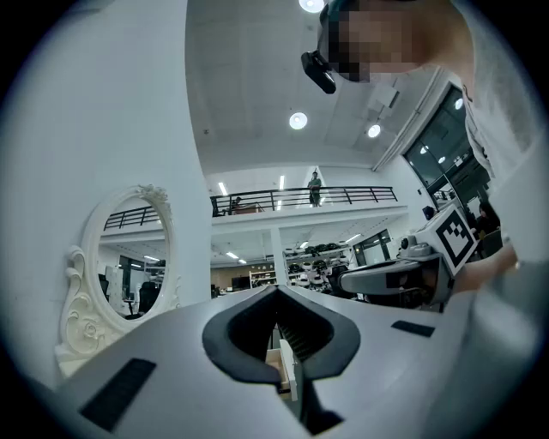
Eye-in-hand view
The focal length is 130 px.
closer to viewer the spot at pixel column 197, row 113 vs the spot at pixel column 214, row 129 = the spot at pixel column 197, row 113
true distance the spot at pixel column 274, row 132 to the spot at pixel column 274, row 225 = 2.99 metres
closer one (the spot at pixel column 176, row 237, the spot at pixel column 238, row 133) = the spot at pixel column 176, row 237
